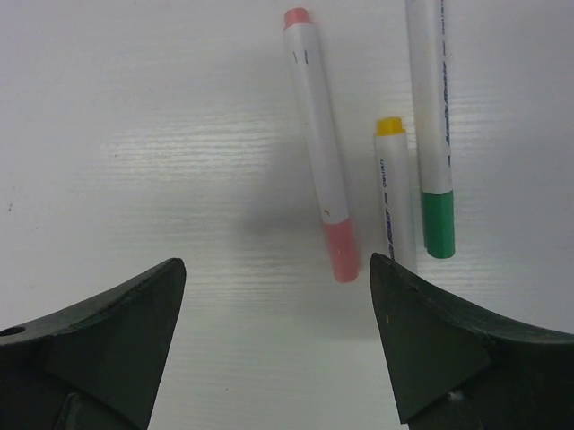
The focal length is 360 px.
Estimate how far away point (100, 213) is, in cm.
19.6
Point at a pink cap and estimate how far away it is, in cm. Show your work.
Position in the image: (345, 260)
Edge pixels: (330, 254), (357, 248)
Size in pixels = √((357 - 330)² + (254 - 248)²) = 28 px
True size ≈ 1.3 cm
Distance = focal length · true size / size in pixels = 360 · 1.3 / 28 = 16.7 cm
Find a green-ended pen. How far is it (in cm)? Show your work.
Position in the image: (425, 13)
Edge pixels: (415, 129), (448, 127)
Size in pixels = √((448 - 415)² + (129 - 127)²) = 33 px
True size ≈ 1.3 cm
Distance = focal length · true size / size in pixels = 360 · 1.3 / 33 = 14.2 cm
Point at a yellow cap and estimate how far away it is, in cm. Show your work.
Position in the image: (387, 125)
Edge pixels: (377, 126), (402, 126)
Size in pixels = 402 - 377 = 25 px
True size ≈ 1.0 cm
Distance = focal length · true size / size in pixels = 360 · 1.0 / 25 = 14.4 cm
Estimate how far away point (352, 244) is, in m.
0.169
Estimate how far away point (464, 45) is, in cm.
13.9
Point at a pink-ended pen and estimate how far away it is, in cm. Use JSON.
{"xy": [300, 33], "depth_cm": 14.6}
